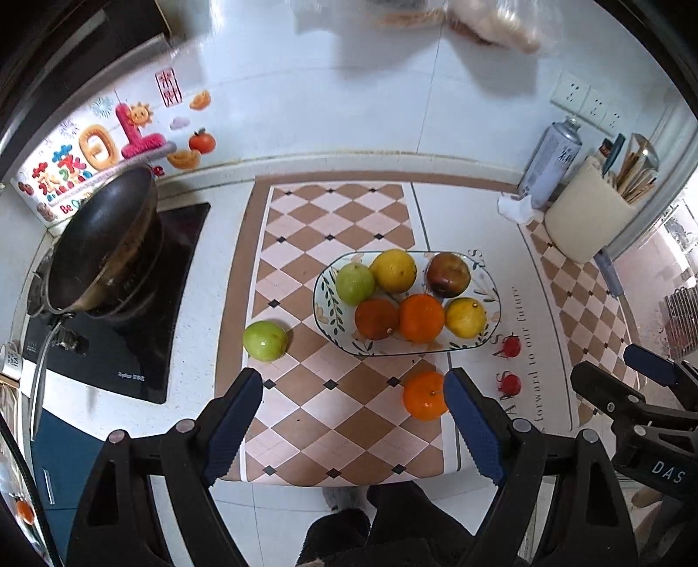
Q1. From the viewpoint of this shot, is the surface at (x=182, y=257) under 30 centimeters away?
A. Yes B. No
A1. B. No

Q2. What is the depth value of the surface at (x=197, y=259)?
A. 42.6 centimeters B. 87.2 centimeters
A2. A. 42.6 centimeters

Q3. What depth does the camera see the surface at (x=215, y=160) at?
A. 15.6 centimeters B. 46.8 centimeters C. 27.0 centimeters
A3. B. 46.8 centimeters

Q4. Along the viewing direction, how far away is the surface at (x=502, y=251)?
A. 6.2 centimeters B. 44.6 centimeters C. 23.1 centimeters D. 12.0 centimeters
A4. B. 44.6 centimeters

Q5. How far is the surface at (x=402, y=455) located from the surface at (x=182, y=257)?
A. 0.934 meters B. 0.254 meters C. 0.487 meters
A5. C. 0.487 meters

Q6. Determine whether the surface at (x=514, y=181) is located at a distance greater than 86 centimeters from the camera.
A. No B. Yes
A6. A. No

